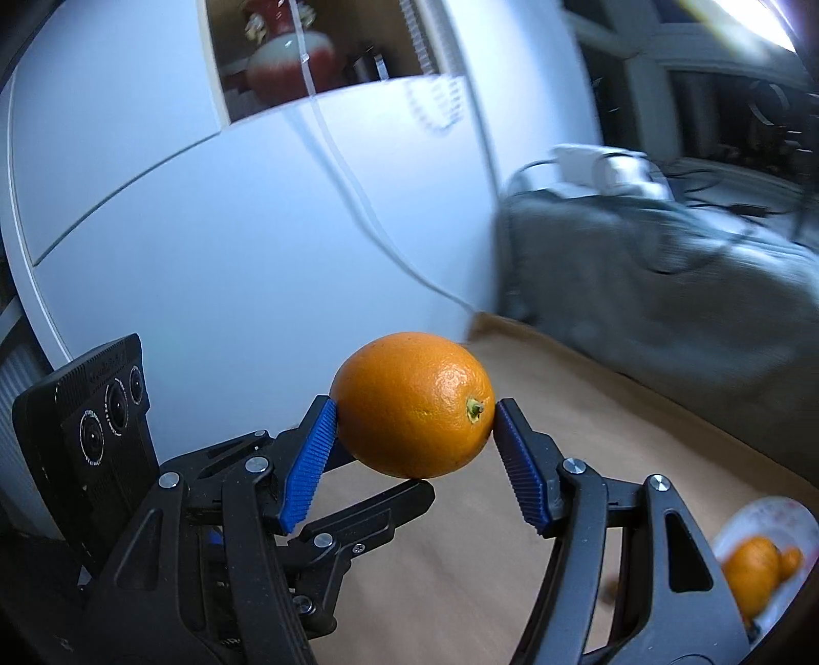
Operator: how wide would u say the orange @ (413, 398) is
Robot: 0.058 metres
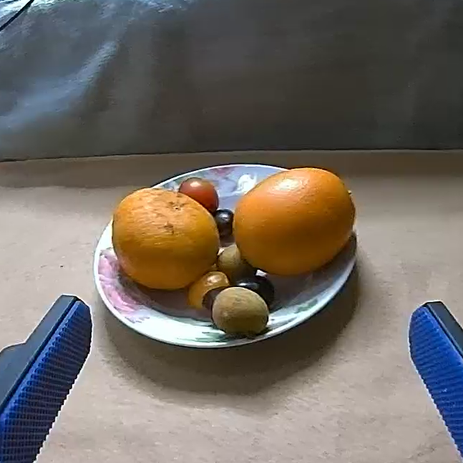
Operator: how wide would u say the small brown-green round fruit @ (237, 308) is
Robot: 0.030 metres
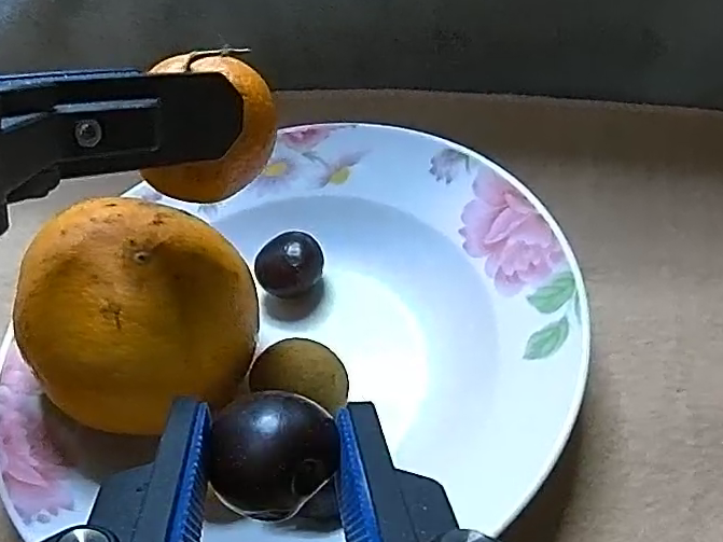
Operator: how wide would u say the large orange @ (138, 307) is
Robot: 0.068 metres
